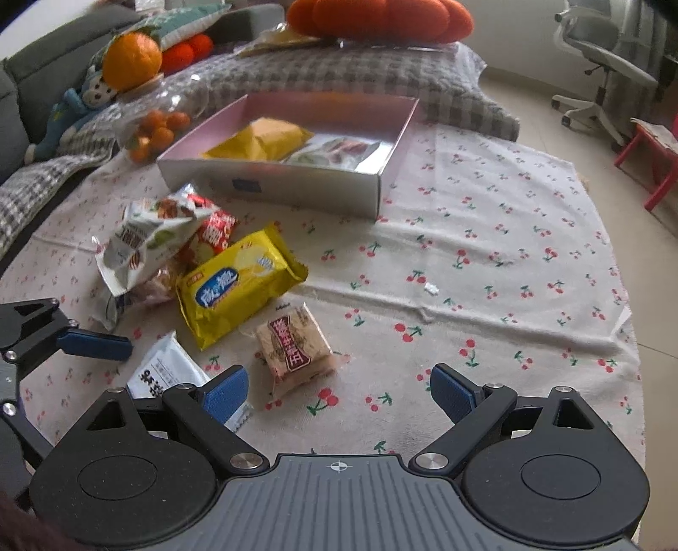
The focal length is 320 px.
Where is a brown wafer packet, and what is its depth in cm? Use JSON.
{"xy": [297, 352], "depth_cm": 16.6}
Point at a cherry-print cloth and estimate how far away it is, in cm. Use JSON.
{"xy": [483, 268], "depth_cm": 21.9}
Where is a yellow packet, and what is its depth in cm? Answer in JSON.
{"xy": [224, 291], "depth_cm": 19.3}
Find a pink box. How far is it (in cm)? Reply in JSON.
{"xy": [384, 119], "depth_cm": 35.3}
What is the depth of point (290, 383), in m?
0.16
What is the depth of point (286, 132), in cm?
30.7
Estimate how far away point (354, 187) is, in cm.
23.7
